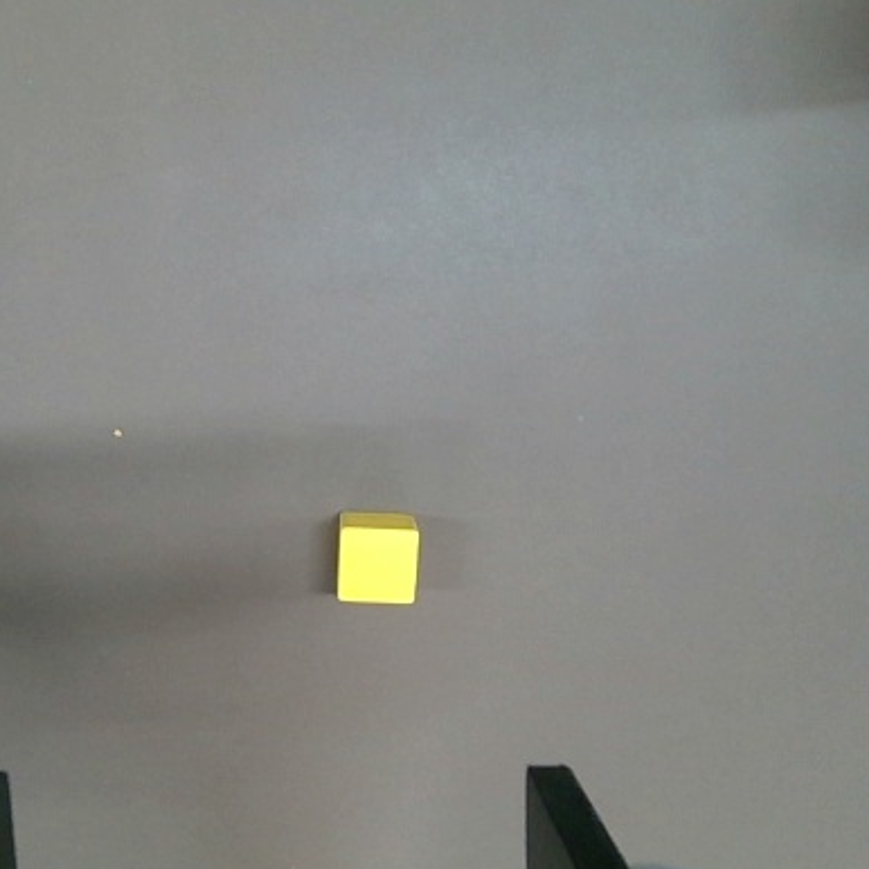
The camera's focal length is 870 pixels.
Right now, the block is 0.387 m from the gripper tips.
